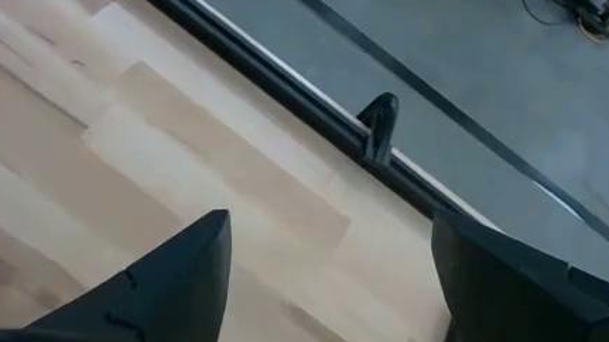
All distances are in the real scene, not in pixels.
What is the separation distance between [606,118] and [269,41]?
5.803 ft

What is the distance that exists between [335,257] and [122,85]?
218 mm

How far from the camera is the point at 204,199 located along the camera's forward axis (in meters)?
0.35

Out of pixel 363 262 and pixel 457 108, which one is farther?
pixel 457 108

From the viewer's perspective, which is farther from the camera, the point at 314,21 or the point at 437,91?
the point at 437,91

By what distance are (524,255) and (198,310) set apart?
2.28 inches

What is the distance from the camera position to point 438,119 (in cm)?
177.9

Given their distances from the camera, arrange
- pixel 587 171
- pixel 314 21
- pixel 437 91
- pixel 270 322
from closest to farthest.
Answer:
pixel 270 322 < pixel 314 21 < pixel 437 91 < pixel 587 171

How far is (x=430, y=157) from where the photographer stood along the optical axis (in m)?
1.68

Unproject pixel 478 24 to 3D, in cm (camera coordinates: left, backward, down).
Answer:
(-82.8, -216.0, -69.7)

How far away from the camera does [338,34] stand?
1.74 metres

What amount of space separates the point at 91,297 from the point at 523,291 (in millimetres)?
65

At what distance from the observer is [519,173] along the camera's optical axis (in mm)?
1839

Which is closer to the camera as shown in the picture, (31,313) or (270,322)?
(31,313)

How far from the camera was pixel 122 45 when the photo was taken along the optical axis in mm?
373

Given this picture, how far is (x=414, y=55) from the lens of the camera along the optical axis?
188.1 centimetres

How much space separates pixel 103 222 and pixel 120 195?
22 millimetres

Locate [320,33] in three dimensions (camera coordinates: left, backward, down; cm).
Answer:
(-5.9, -170.8, -51.8)

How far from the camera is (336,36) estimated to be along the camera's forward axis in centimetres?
173.7

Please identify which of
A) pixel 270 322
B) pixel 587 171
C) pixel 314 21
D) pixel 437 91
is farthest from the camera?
pixel 587 171

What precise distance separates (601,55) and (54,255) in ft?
9.57

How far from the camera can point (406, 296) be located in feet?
1.27

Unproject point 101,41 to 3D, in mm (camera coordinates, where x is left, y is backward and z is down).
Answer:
(165, -366, -105)
